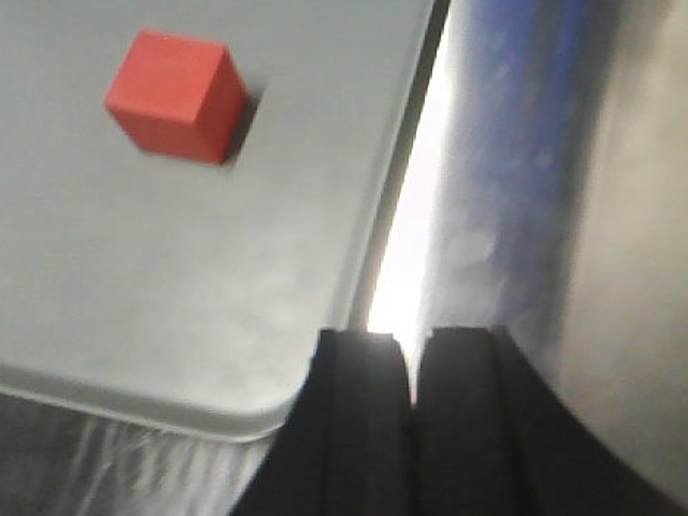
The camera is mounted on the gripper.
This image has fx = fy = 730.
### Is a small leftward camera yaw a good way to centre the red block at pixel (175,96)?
yes

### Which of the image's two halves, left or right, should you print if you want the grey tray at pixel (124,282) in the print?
left

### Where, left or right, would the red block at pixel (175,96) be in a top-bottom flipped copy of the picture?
left

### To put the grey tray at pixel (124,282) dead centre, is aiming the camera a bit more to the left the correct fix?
yes

